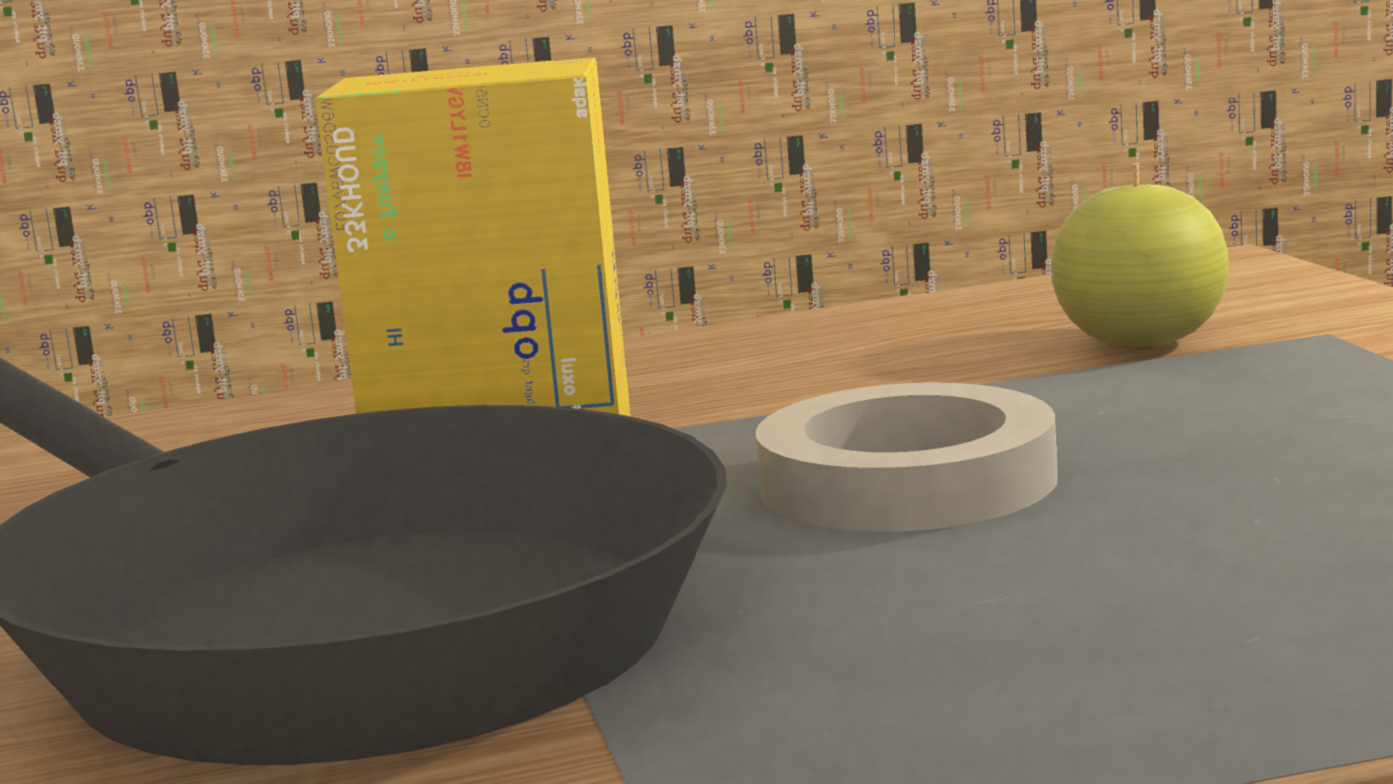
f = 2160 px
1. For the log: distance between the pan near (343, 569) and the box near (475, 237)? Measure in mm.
around 138 millimeters
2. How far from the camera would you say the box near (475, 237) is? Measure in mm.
around 813 millimeters
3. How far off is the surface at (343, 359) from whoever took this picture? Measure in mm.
around 3943 millimeters
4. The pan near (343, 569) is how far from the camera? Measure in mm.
around 762 millimeters
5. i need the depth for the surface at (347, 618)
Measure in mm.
around 713 millimeters
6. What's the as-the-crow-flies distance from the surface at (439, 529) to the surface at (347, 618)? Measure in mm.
around 85 millimeters
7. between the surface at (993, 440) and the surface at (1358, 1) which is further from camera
the surface at (1358, 1)
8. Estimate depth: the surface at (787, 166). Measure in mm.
around 3922 millimeters
